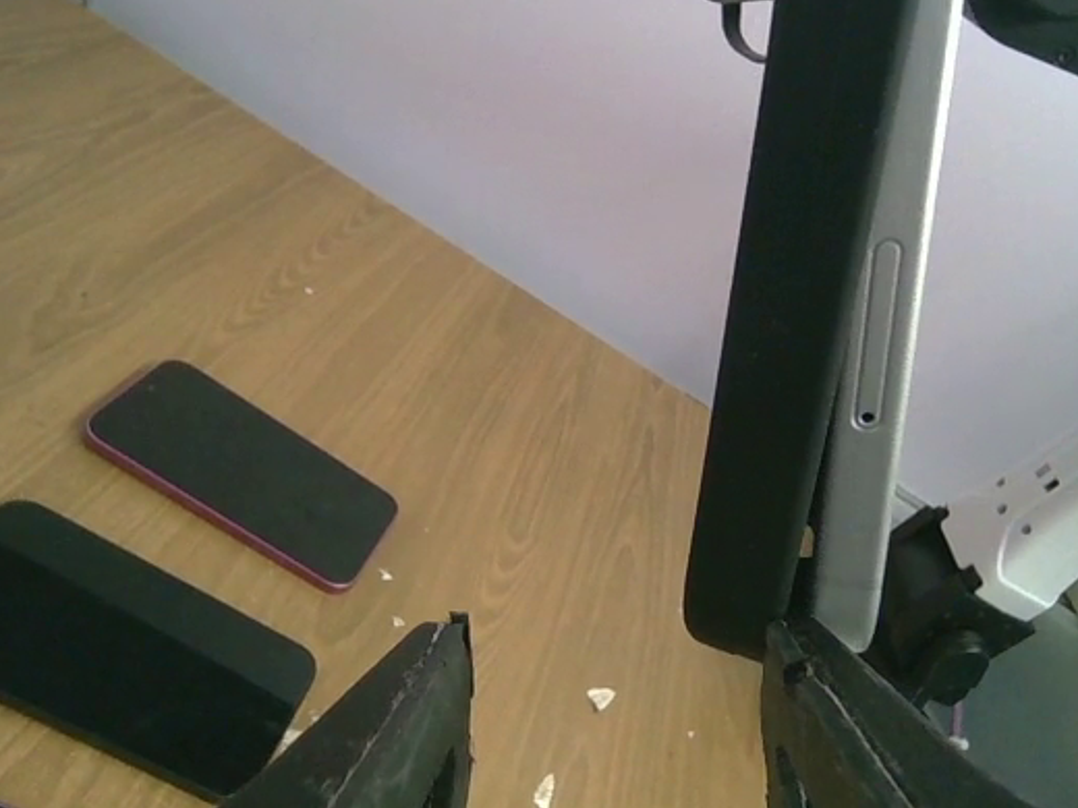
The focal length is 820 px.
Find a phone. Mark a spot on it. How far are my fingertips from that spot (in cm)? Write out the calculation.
Where the fingertips would meet: at (612, 668), depth ≈ 9.5 cm
Phone: at (67, 628), depth ≈ 31.2 cm
Forward = object depth - fingertip depth = 31.2 - 9.5 = 21.7 cm
Right of the fingertips ≈ -21.0 cm
Down from the fingertips ≈ 6.3 cm
Distance = √(forward² + right² + down²) = √(21.7² + (-21.0)² + 6.3²) = 30.8 cm
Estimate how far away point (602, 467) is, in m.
0.584
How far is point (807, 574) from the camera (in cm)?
11.1
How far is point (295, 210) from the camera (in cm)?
59.6
